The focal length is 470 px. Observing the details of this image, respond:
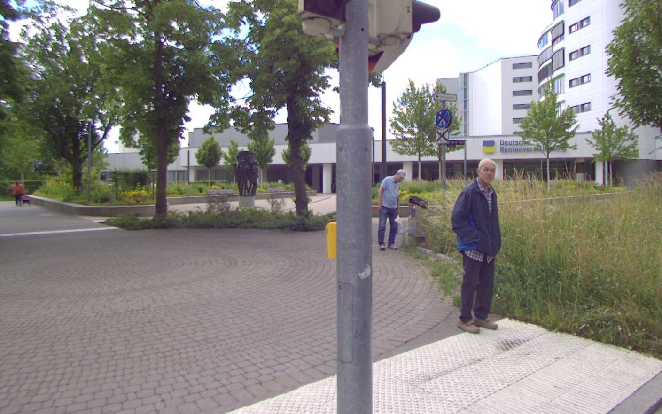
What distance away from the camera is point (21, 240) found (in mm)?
11385

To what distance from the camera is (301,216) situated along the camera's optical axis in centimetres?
1368

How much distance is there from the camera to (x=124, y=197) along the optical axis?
2048cm

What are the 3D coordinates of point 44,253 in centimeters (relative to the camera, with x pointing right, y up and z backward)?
(-584, -90, -961)

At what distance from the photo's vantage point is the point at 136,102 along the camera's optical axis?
1442 cm

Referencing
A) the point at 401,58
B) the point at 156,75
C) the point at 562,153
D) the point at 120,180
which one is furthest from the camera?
the point at 562,153

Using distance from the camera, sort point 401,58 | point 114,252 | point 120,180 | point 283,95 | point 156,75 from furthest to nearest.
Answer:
point 120,180
point 156,75
point 283,95
point 114,252
point 401,58

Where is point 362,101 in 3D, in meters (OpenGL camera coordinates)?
(0.17, 0.54, -2.47)

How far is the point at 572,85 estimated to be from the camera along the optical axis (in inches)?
2245

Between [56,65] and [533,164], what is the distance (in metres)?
48.9

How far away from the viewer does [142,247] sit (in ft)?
33.5

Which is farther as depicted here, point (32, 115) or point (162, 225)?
point (32, 115)

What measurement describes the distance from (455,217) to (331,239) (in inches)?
280

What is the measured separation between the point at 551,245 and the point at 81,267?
288 inches

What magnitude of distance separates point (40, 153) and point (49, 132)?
1.71 meters

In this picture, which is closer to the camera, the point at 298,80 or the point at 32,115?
the point at 298,80

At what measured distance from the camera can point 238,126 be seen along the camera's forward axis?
15288 mm

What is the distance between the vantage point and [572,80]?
5699 cm

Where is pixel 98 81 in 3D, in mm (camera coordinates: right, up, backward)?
(-7005, 3644, -13897)

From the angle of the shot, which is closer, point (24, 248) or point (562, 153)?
point (24, 248)

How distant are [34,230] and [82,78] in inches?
463

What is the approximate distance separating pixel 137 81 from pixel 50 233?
476cm

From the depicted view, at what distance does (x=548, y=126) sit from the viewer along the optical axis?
27.1 meters
